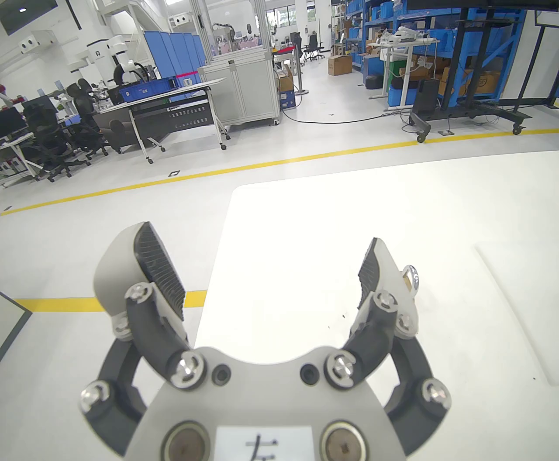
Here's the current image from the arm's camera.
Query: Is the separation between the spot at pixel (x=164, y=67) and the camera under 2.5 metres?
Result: No
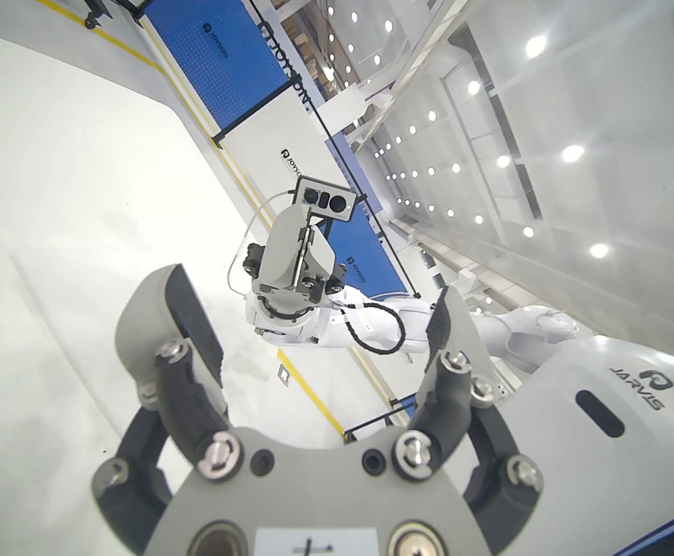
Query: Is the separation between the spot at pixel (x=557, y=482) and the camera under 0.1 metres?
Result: No
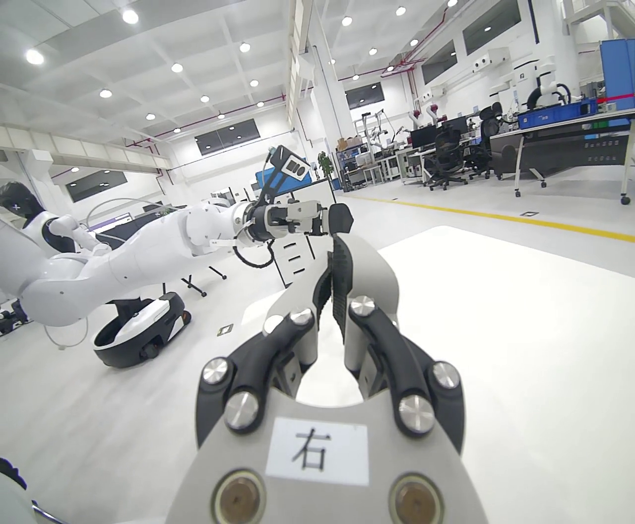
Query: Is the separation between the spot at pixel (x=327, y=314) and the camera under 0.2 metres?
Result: No
